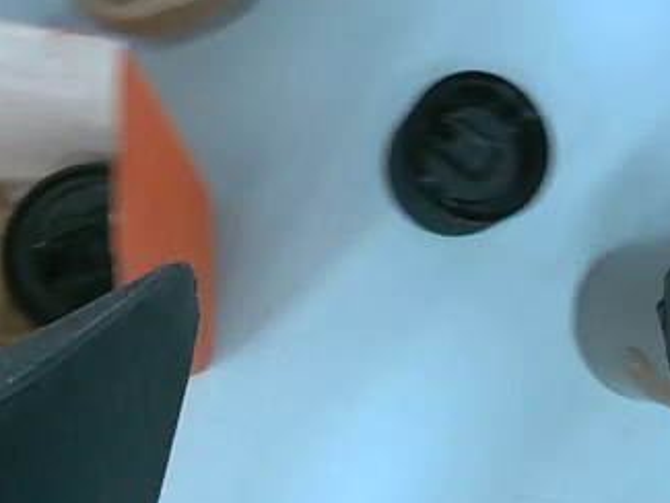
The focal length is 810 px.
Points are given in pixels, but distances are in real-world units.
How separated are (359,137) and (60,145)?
19.2cm

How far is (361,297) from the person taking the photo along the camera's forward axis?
0.52 m

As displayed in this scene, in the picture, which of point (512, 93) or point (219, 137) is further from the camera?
point (219, 137)

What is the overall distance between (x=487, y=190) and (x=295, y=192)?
12.6 cm

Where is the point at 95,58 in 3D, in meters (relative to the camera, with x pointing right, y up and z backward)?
(-0.085, 0.070, -0.296)

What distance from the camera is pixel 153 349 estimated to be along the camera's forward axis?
0.13 m

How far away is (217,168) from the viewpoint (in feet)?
1.70

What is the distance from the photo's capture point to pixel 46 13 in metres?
0.52

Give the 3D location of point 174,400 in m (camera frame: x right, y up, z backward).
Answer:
(-0.027, -0.025, -0.144)

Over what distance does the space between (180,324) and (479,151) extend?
0.35 m

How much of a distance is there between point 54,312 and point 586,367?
0.32 m

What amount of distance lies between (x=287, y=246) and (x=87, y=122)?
171mm

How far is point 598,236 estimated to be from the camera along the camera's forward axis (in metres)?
0.53

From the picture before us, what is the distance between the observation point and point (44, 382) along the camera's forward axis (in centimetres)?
9.8

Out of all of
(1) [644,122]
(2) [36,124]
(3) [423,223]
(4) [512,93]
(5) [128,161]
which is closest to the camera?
(5) [128,161]

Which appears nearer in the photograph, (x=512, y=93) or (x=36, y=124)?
(x=36, y=124)

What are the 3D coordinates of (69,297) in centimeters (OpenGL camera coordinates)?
(-11.9, -2.0, -38.4)

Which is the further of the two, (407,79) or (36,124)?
(407,79)

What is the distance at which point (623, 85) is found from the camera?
0.54 metres

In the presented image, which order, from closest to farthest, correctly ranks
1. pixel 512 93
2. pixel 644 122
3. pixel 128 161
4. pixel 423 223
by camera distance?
pixel 128 161
pixel 512 93
pixel 423 223
pixel 644 122

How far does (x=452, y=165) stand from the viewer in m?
0.47

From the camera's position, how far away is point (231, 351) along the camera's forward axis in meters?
0.51

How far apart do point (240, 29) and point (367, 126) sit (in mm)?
105
